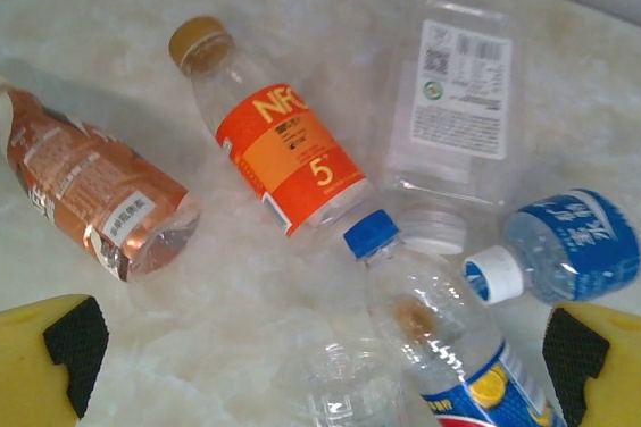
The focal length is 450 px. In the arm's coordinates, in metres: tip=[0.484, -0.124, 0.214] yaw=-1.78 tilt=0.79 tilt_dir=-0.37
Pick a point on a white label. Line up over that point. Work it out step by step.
White label: at (459, 114)
Where the gripper would land: (271, 310)
Offset right in the image ≈ 0.107 m
Offset up in the image ≈ 0.115 m
Image right, in the arm's axes = (cos(yaw), sin(yaw)) = (cos(-1.78), sin(-1.78)) = (-0.208, -0.978)
Image up, in the arm's axes = (-sin(yaw), cos(yaw)) = (0.978, -0.208)
Move = offset right × image right + offset up × image up = 0.107 × (-0.208, -0.978) + 0.115 × (0.978, -0.208) = (0.090, -0.129) m
Goal = tip + move = (0.484, -0.124) + (0.090, -0.129) = (0.574, -0.253) m
Length of the move = √(0.090² + (-0.129)²) = 0.157 m
Lined up already (within 0.02 m)? 0.157 ≥ 0.02, so no
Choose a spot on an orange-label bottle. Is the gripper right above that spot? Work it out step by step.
Orange-label bottle: at (290, 159)
Where the gripper would land: (271, 310)
Offset right in the image ≈ 0.004 m
Offset up in the image ≈ 0.078 m
Image right, in the arm's axes = (cos(yaw), sin(yaw)) = (cos(-1.78), sin(-1.78)) = (-0.208, -0.978)
Image up, in the arm's axes = (-sin(yaw), cos(yaw)) = (0.978, -0.208)
Move = offset right × image right + offset up × image up = 0.004 × (-0.208, -0.978) + 0.078 × (0.978, -0.208) = (0.075, -0.020) m
Goal = tip + move = (0.484, -0.124) + (0.075, -0.020) = (0.559, -0.144) m
Length of the move = √(0.075² + (-0.020)²) = 0.078 m
Lined up (within 0.02 m)? 0.078 ≥ 0.02, so no
